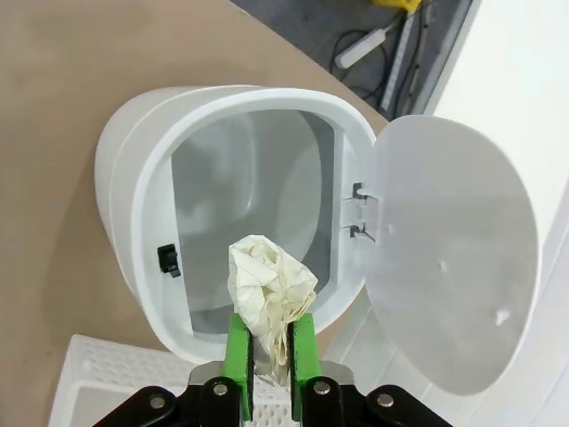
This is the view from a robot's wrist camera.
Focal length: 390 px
Question: Is the spot at [40, 128] at less than 500 mm from the camera? (Y/N)
Answer: Y

Question: Give me the range from the camera to the spot at [262, 173]. In millimetres, please.
Answer: 294 mm

Question: Camera-to-spot at [529, 425] range (millimetres)?
Answer: 927 mm

Question: Distance, the spot at [262, 173] to the spot at [4, 332] (millimetres)?
Answer: 235 mm

Question: Figure out whether the spot at [498, 220] or the spot at [279, 53] is nearer the camera.
Answer: the spot at [498, 220]

Question: The spot at [489, 357] nearer to the lens than the spot at [4, 332]? (Y/N)
Answer: Y

